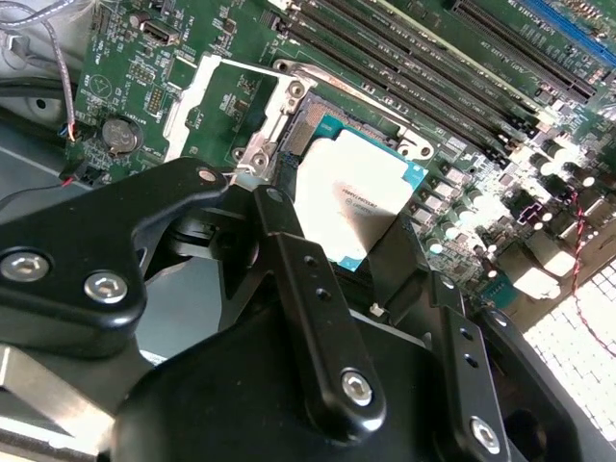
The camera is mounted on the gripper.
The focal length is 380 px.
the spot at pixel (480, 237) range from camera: 9.9in
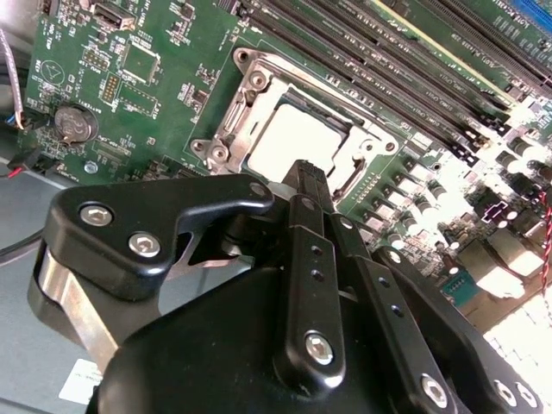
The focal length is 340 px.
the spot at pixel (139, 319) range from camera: 2.7in
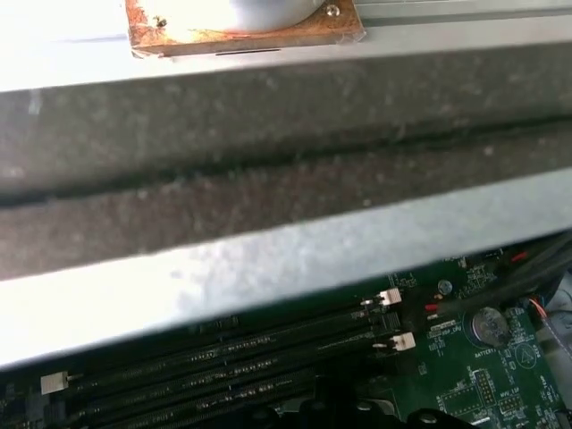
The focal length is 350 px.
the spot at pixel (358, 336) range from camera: 6.7in
